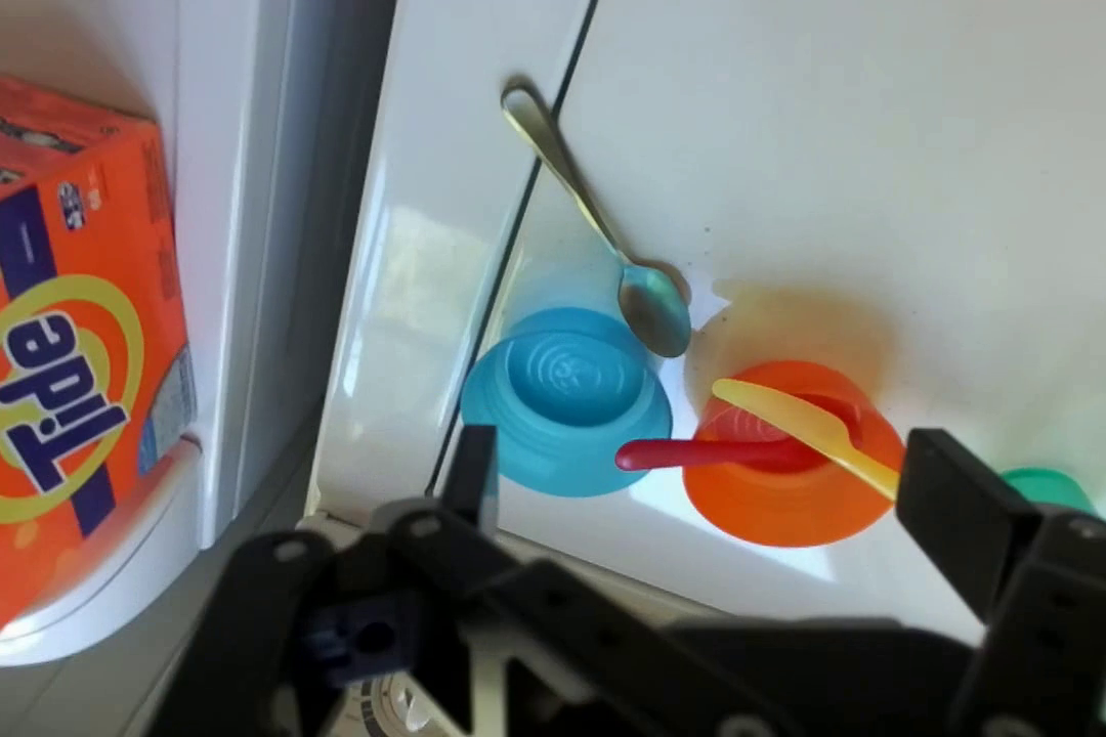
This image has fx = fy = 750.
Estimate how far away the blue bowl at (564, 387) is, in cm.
46.3
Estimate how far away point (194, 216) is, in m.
0.436
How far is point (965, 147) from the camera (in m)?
0.339
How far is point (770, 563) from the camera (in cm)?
53.0
